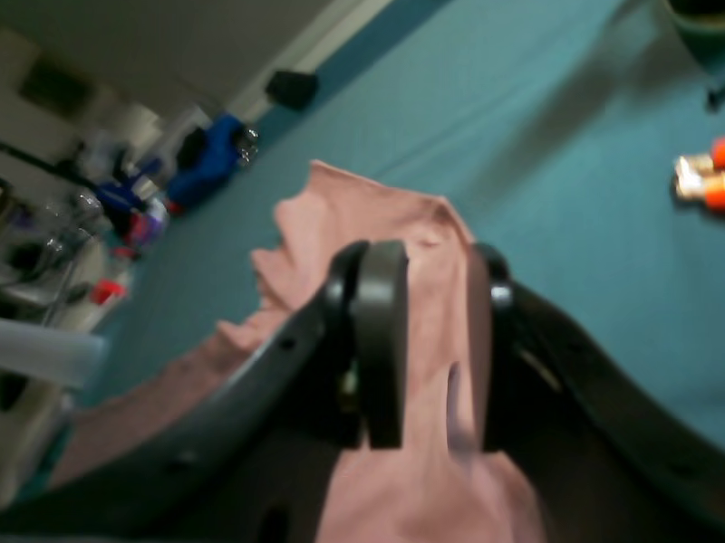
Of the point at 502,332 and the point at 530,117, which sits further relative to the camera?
the point at 530,117

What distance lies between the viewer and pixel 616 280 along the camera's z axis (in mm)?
227

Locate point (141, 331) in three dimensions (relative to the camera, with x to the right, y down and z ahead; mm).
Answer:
(-260, 73, 636)

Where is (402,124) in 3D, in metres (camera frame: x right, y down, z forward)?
(0.034, -0.117, 0.397)

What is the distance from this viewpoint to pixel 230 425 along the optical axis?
66 mm

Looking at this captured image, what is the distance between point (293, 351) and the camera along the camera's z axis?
8.2 centimetres

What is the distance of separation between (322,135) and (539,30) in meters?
0.227

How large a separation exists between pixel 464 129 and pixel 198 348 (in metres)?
0.339

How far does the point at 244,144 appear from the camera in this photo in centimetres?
61.8

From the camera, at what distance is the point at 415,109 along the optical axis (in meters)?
0.392

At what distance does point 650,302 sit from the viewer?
0.213m

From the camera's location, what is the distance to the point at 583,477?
0.212 feet

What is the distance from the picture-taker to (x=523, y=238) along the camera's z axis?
27.5 cm

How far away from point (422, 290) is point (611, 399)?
252 millimetres

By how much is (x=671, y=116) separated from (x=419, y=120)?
0.624 feet

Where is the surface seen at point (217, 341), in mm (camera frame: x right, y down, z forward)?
(-134, 67, 493)

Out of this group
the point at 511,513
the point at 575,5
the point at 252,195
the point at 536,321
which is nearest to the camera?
the point at 536,321

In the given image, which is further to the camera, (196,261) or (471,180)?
(196,261)

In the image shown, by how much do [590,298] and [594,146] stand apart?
0.295 feet

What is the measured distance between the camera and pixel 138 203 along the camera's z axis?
793 mm

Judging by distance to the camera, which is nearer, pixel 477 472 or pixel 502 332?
pixel 502 332

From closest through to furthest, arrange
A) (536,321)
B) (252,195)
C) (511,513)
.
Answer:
1. (536,321)
2. (511,513)
3. (252,195)

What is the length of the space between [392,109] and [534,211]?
18.5 centimetres
